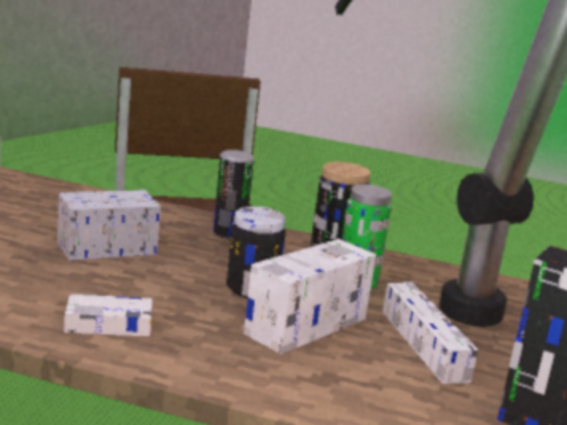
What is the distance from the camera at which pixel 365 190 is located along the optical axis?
118.4cm

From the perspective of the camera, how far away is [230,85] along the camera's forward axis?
2.57 meters

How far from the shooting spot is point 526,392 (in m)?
0.89

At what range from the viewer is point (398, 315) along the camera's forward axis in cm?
109.8

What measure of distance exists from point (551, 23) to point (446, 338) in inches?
15.28

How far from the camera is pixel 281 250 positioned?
3.726ft

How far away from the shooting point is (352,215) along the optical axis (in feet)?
3.87

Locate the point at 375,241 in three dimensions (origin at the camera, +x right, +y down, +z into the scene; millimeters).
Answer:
(128, 40, 1182)

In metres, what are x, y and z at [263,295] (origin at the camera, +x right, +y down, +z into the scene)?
(-0.023, 0.098, 1.006)

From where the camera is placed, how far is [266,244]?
3.654 ft

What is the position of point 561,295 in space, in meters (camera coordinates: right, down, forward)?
(0.281, 0.084, 0.850)

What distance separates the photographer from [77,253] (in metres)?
1.19

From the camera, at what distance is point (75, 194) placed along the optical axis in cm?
122.6
